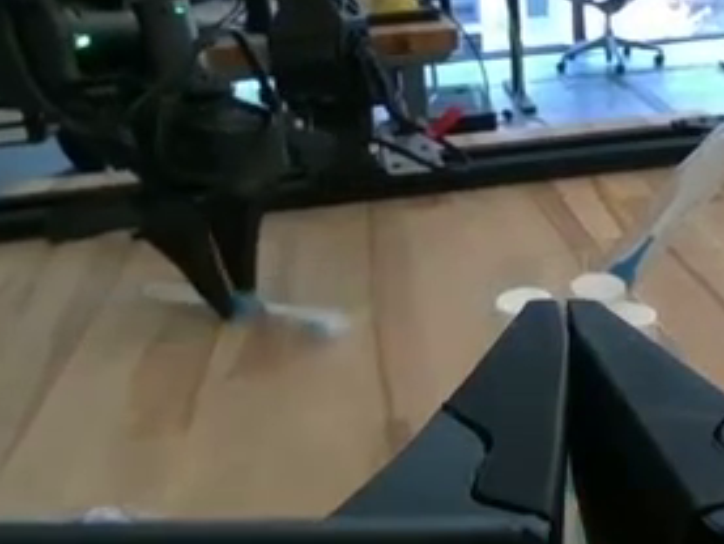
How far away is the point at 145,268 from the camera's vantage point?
66.8 cm

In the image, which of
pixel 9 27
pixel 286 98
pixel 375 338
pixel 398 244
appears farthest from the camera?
pixel 286 98

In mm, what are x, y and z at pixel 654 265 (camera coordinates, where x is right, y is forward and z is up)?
(200, 561, 4)

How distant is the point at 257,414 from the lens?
0.467 metres

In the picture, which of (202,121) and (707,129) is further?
(707,129)

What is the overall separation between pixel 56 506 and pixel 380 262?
10.91 inches

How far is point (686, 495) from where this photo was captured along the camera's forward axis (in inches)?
2.45

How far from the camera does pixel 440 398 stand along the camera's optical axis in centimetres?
45.5

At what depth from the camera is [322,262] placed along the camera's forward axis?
25.12 inches

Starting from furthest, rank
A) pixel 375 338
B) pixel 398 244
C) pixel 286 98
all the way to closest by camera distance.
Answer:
pixel 286 98 → pixel 398 244 → pixel 375 338

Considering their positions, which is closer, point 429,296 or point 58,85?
point 58,85

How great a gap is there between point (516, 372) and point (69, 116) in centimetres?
44.9

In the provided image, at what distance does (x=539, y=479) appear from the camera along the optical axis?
6.3cm

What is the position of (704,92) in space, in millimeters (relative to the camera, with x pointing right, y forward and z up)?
(1575, 3697, 821)

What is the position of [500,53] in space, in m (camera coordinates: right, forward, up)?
(0.756, 4.526, 1.190)

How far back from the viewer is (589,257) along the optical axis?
0.586 metres

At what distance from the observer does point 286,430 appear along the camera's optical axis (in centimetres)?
44.8

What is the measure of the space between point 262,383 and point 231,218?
11.4 cm

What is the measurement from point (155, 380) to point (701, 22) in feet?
14.576

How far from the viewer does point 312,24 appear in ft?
2.272

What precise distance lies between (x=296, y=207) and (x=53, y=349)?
0.248 meters

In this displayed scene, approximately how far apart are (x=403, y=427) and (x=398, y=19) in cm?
146.6

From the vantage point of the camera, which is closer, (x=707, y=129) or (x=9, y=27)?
(x=9, y=27)
